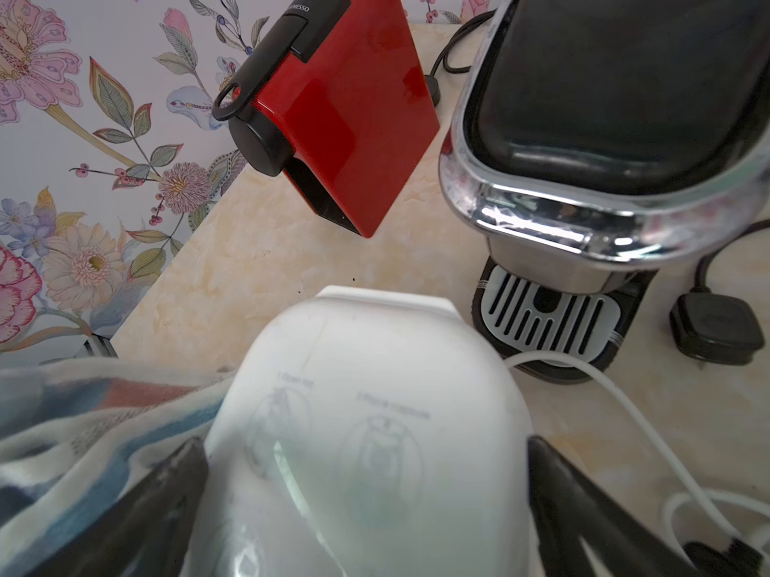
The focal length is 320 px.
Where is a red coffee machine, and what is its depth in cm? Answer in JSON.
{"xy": [331, 115], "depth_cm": 30.6}
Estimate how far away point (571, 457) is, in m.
0.254
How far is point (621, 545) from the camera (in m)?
0.063
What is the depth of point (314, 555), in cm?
7.7
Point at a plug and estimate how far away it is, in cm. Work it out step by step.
Location: (716, 329)
Endpoints: (711, 362), (723, 294)
Span in the image = √((723 - 711)² + (362 - 294)²) = 69 px
Actual span ≈ 4.8 cm
Distance from the camera = focal length · actual span / span in the image = 320 · 4.8 / 69 = 22.3 cm
